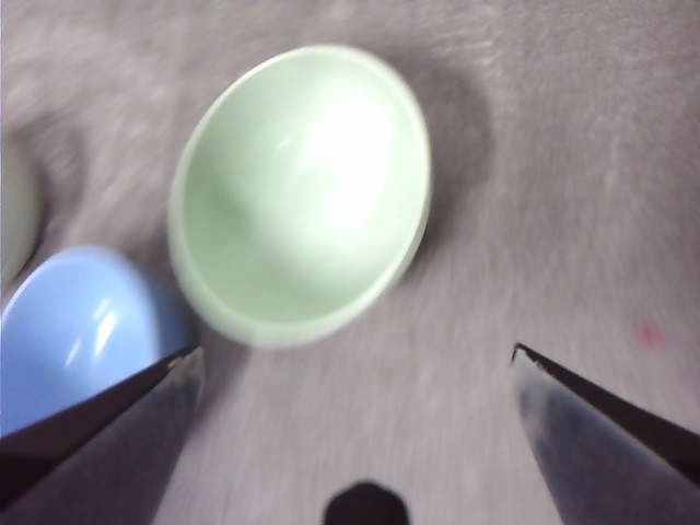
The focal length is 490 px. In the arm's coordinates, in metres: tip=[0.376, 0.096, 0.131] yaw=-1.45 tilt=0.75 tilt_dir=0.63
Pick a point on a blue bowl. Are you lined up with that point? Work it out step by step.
Blue bowl: pixel (77, 328)
Going straight down, the gripper lands at: (455, 373)
Error right in the image ≈ -0.238 m
Error up in the image ≈ 0.029 m
Image right, in the arm's axes = (cos(yaw), sin(yaw)) = (cos(-1.45), sin(-1.45)) = (0.121, -0.993)
Image up, in the arm's axes = (-sin(yaw), cos(yaw)) = (0.993, 0.121)
Move = error right × image right + error up × image up = -0.238 × (0.121, -0.993) + 0.029 × (0.993, 0.121) = (0.000, 0.240) m
Goal = tip + move = (0.376, 0.096) + (0.000, 0.240) = (0.376, 0.336) m
Length of the move = √(0.000² + 0.240²) = 0.240 m
Lined up (within 0.02 m)? 0.240 ≥ 0.02, so no
